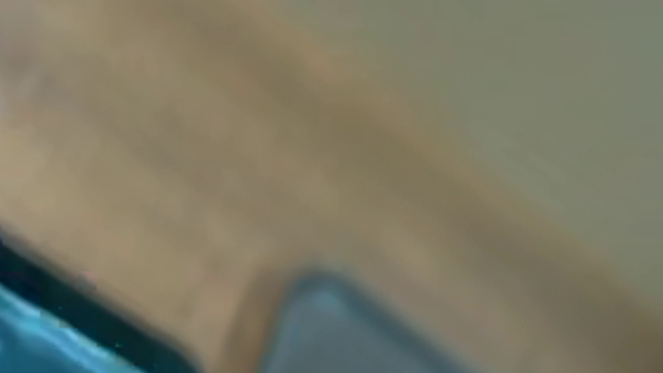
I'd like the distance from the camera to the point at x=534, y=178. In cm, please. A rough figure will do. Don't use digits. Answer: Seventy-six centimetres.
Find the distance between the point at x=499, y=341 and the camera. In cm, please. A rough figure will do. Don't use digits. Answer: Sixty-five centimetres.
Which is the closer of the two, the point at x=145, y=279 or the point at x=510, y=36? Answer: The point at x=145, y=279.
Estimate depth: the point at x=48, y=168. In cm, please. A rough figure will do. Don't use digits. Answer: Forty-five centimetres.
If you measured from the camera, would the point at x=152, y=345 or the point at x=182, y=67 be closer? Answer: The point at x=152, y=345.
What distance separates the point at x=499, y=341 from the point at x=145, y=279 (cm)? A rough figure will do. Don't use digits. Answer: Thirty-two centimetres.
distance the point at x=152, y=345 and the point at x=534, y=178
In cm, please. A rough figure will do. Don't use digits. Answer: Forty-seven centimetres.
